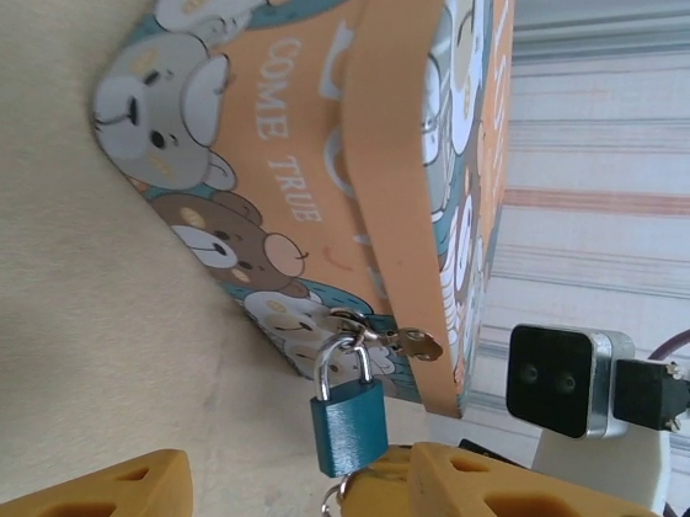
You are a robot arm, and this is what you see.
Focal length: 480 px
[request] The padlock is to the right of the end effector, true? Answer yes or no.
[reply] yes
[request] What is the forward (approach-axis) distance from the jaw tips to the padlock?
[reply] To be level with the padlock, the gripper must still advance 0.044 meters.
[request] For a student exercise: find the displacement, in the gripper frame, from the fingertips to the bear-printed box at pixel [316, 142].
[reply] For the jaws to reach the bear-printed box, they need to travel 0.004 meters to the right, 0.058 meters up and 0.020 meters forward.
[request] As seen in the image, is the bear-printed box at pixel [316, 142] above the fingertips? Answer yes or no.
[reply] Yes.
